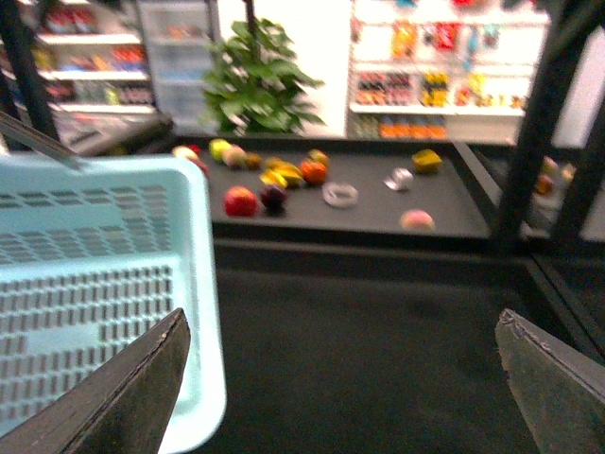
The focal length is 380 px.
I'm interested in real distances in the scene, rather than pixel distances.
Q1. Measure how far the spot at pixel (542, 375) and the spot at pixel (391, 436) are from each other. Round it. Don't use digits.
A1. Fifty-one centimetres.

Q2. distance the spot at pixel (553, 247) and the spot at pixel (137, 209)
Round it. Don't use digits.
A2. Eighty-one centimetres.

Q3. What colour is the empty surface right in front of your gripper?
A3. It is black.

Q4. Measure the straight-line distance from the spot at pixel (397, 183) to the spot @ (417, 219). Round it. Don't use digits.
A4. Twenty-nine centimetres.

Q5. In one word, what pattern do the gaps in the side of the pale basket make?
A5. Slats

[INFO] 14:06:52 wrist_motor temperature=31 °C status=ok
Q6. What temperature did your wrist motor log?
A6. 31 °C

Q7. Give the depth of the spot @ (417, 219) relative to the camera. Round it. Don't use digits.
A7. Ninety-six centimetres.

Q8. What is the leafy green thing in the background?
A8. It is a plant.

